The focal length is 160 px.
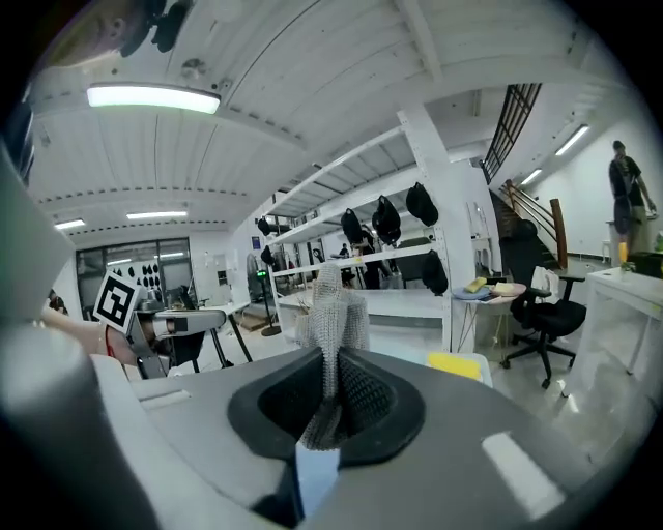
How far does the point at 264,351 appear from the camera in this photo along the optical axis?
1.940 metres

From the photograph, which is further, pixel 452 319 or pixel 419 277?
pixel 419 277

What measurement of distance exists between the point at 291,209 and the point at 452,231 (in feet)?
6.381

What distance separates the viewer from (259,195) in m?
3.117

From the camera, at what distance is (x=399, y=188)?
95.8 cm

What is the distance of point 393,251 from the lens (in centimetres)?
104.5

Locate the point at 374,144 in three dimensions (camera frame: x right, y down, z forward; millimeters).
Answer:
(349, -976, 1019)

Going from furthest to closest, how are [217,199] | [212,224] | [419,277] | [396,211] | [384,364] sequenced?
1. [212,224]
2. [217,199]
3. [419,277]
4. [396,211]
5. [384,364]

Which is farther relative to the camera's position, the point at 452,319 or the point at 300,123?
the point at 300,123

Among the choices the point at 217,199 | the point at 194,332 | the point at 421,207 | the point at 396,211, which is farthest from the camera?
the point at 217,199

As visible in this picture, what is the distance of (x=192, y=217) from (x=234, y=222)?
48.33 inches

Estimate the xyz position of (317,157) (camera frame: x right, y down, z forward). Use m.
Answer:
(-0.199, -1.740, 2.163)

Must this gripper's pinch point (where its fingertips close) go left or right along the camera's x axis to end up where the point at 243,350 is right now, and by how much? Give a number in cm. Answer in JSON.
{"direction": "left", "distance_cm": 99.3}

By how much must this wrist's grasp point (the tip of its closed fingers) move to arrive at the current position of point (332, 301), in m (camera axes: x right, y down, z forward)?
(0.008, -0.029, 0.003)

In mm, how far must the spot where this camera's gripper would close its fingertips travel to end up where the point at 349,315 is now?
29

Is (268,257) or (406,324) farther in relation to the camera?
(268,257)

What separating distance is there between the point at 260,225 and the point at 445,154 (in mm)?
2282

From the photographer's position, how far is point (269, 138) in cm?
164.2

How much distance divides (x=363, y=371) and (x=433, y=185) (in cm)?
129.9

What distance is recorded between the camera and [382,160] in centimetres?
128.8

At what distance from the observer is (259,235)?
4.838m

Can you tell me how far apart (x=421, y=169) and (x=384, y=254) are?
0.645 meters

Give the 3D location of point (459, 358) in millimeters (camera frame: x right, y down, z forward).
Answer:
(372, 261, 335)

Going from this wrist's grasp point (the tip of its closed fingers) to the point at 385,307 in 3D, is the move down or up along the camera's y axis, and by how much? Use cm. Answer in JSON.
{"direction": "down", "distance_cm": 26.3}

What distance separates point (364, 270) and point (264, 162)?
270.3 cm

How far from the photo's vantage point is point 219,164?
76.78 inches

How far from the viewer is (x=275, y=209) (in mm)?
1985
